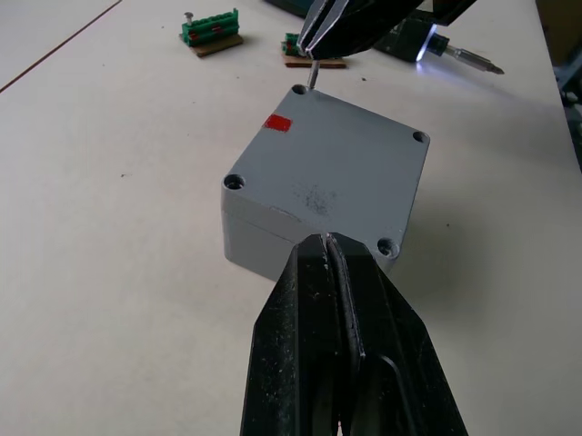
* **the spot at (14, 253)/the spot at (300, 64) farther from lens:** spot at (300, 64)
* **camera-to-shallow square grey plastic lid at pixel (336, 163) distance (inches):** 6.0
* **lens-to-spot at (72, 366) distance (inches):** 5.7
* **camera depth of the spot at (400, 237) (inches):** 5.3
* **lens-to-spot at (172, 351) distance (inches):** 6.1
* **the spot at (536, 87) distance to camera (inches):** 12.4
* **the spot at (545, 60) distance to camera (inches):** 13.5
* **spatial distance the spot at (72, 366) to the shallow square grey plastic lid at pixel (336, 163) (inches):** 5.5
